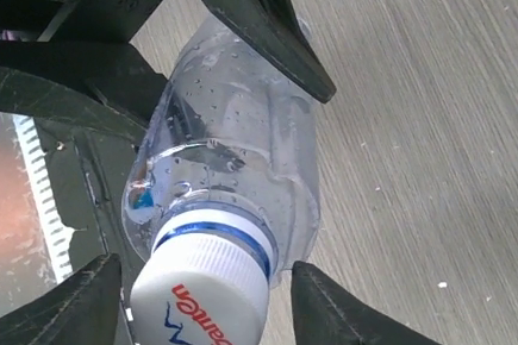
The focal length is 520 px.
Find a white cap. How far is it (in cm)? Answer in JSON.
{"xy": [201, 287], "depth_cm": 11.2}
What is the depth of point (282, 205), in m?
0.138
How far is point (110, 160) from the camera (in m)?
0.479
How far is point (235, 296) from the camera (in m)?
0.112
